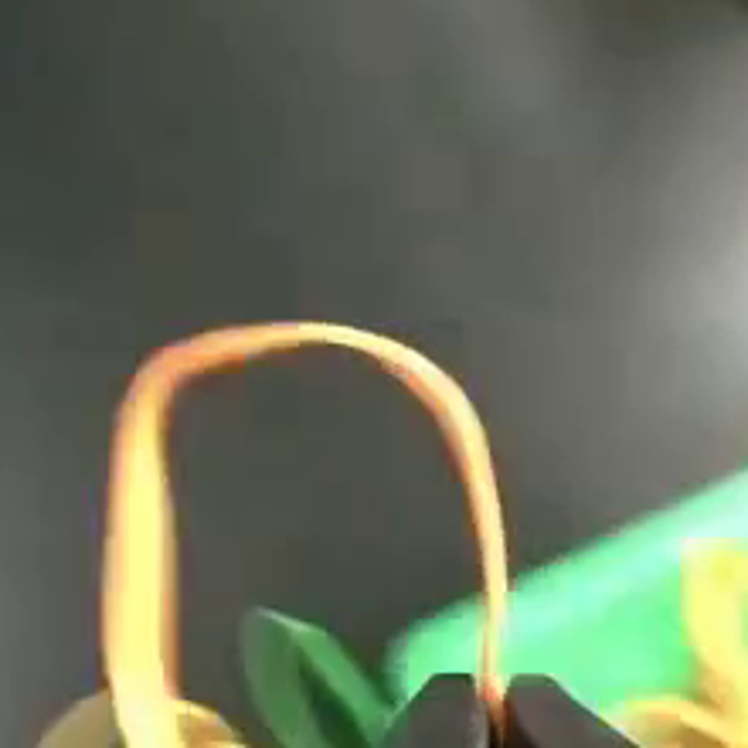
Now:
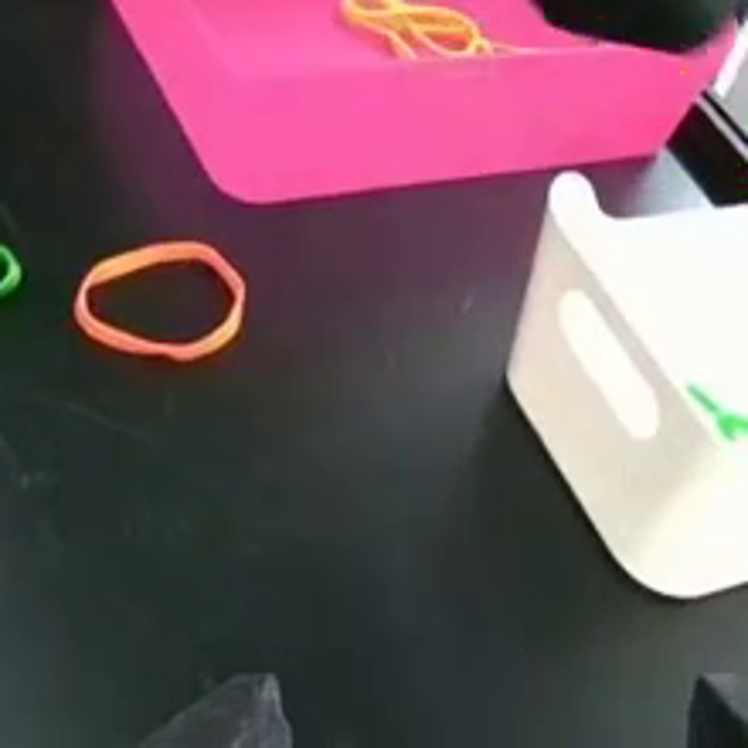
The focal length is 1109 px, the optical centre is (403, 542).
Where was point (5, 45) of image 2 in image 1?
out of view
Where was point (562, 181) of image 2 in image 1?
out of view
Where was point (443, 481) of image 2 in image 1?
out of view
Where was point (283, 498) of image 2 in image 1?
out of view
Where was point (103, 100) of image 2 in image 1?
out of view
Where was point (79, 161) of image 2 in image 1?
out of view
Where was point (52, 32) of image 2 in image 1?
out of view
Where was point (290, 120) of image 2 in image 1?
out of view
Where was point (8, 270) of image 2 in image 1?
out of view
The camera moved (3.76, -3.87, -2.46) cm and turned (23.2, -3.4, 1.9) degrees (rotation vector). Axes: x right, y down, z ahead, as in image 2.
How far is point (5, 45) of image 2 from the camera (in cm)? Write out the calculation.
In image 1: out of view, so can't triangulate
Estimated depth ≈ 48.3 cm
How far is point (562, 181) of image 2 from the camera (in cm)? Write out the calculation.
In image 1: out of view, so can't triangulate
Estimated depth ≈ 37.4 cm
